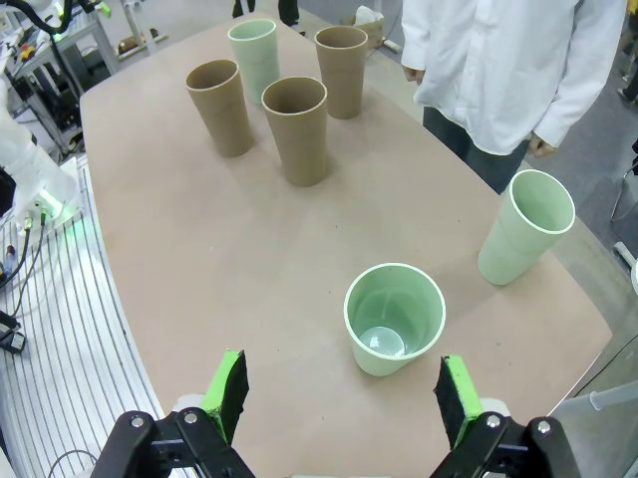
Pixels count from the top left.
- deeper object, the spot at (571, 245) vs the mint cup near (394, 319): the spot at (571, 245)
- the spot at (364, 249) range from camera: 51 cm
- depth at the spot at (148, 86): 78 cm
